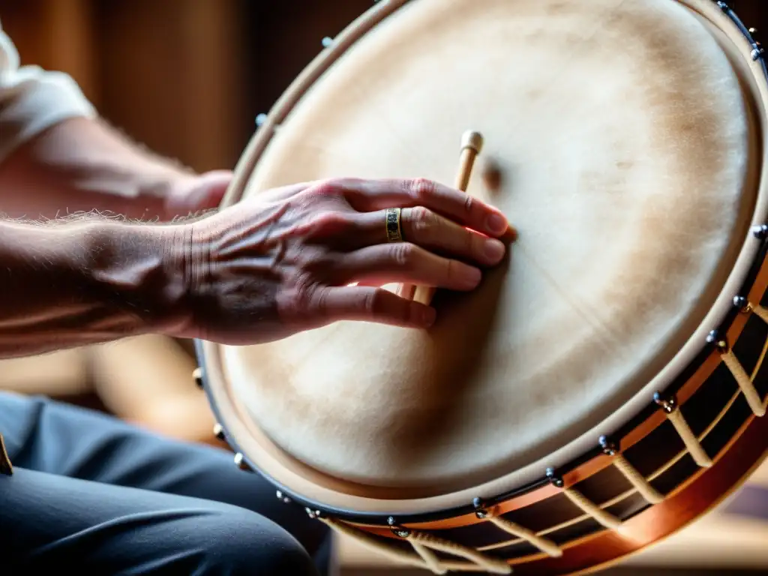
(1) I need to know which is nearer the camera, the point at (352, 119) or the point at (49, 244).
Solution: the point at (49, 244)
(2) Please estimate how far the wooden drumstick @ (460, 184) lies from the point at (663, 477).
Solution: around 19.8cm
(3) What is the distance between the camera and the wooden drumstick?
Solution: around 74.7cm
